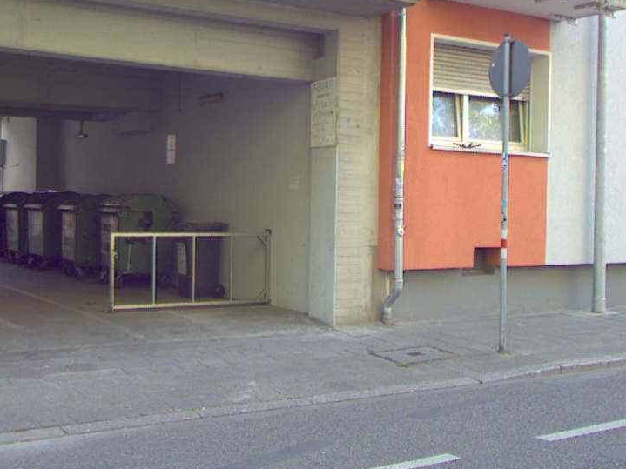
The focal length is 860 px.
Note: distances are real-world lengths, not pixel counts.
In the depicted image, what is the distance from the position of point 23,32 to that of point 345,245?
4.31 m

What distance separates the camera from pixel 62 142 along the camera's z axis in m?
18.4

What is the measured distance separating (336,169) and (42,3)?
3.78 meters

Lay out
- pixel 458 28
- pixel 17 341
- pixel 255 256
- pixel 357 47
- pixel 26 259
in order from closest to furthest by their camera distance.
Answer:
pixel 17 341 → pixel 357 47 → pixel 458 28 → pixel 255 256 → pixel 26 259

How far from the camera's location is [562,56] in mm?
12027

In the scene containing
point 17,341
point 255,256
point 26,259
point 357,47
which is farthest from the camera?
point 26,259

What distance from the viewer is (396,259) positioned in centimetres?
1049

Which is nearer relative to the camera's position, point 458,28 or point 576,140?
point 458,28

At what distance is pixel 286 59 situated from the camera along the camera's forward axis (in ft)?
33.9

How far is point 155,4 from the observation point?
29.9 ft

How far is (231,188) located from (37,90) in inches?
140

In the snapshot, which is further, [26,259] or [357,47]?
[26,259]

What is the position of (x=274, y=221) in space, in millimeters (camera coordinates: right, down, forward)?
(-525, -170, 11404)

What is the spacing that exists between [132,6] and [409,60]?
135 inches

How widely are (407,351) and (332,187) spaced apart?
2203 millimetres

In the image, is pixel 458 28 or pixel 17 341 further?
pixel 458 28

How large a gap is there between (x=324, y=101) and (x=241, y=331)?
284 cm

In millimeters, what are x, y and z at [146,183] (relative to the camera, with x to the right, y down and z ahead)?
(-2905, -854, 14736)

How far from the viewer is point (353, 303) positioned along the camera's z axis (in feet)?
33.8

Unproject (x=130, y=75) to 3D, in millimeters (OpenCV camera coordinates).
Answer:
(-3061, -2557, 14013)

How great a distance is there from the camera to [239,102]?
12079mm

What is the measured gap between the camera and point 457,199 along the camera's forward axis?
11044 mm

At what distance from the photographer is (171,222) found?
488 inches
